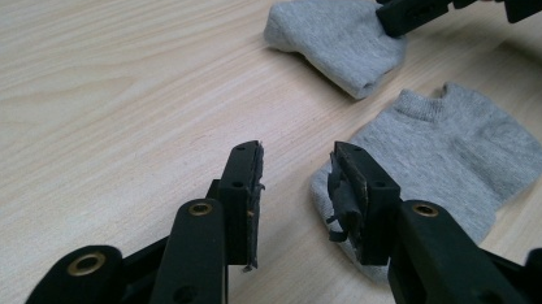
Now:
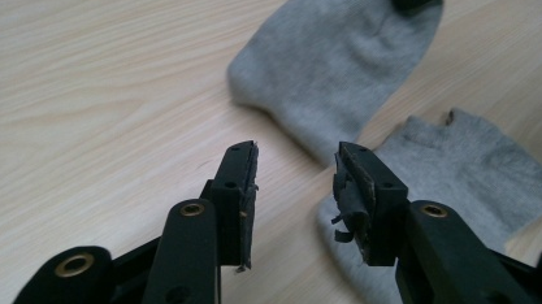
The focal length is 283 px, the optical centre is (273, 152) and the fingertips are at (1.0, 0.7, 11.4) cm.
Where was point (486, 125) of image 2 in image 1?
[480, 98]
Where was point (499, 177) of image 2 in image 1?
[491, 148]
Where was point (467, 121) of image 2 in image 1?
[460, 94]
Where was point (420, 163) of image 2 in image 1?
[413, 135]
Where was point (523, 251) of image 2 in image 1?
[513, 219]
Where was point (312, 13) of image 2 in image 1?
out of view
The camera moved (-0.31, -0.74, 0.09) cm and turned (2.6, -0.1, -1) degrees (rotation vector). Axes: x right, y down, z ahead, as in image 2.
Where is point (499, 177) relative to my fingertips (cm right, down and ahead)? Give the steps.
Match in image 1: (491, 148)
Lens distortion: small, but the point shifts too little to triangulate reliably
Depth by eye ≈ 15.8 cm
Right of the camera ≈ 12.8 cm
Down from the camera ≈ 1.4 cm
From the fingertips = (right, down, depth) − fingertips = (12.8, 1.4, 15.8) − (1.0, 0.7, 11.4) = (11.8, 0.7, 4.4) cm
Would the fingertips close on that exact spot? no
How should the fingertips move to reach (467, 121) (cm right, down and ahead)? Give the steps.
Match in image 1: (460, 94)
Lens distortion: small
Without the rotation = (460, 94) rotated by (-2.6, 0.1, 1) degrees = (460, 110)
Parallax in y = 110 − 121 = -11 px
Pixels from centre = 110 − 152 = -42 px
Depth = (focal length × move down − pixels from centre × move ahead) ÷ parallax = (283 × (-0.74) − (-42) × 0.09) ÷ (-11) = (-209.42 − (-3.78)) ÷ (-11) = -205.64 ÷ (-11) = 18.7 cm
Right of the camera ≈ 13.0 cm
Down from the camera ≈ -2.0 cm
From the fingertips = (right, down, depth) − fingertips = (13.0, -2.0, 18.7) − (1.0, 0.7, 11.4) = (12.0, -2.7, 7.3) cm
Would the fingertips close on that exact spot? no
